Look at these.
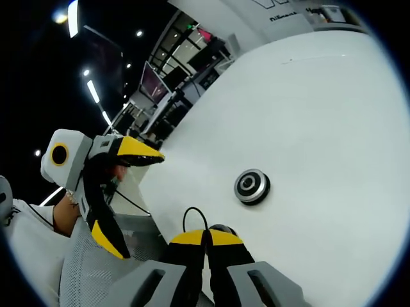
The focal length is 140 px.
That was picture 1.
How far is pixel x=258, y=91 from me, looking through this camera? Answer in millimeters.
293
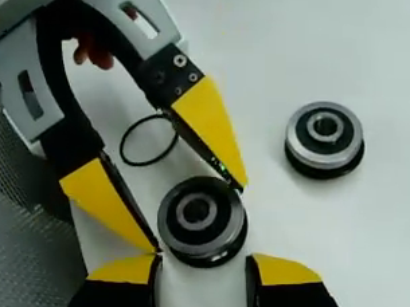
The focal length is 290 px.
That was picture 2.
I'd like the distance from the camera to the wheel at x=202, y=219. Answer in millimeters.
131
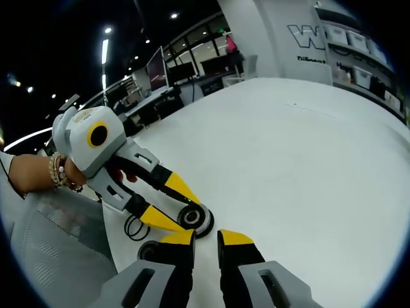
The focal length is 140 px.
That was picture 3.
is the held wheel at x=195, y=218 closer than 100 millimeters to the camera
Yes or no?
no
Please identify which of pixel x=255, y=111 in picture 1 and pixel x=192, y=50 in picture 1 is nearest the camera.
pixel x=255, y=111 in picture 1
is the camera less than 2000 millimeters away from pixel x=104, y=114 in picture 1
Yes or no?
no
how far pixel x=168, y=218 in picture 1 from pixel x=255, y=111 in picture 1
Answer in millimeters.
281
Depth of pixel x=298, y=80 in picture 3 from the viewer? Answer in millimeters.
613
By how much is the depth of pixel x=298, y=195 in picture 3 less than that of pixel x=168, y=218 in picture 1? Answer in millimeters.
107
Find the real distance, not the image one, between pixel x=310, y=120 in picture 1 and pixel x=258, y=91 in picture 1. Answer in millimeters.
187
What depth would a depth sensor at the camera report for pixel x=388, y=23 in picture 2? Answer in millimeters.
200
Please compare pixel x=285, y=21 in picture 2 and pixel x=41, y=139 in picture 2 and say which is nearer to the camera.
pixel x=41, y=139 in picture 2
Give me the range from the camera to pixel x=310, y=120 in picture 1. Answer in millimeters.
150
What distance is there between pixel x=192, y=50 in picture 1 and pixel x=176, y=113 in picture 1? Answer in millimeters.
1860
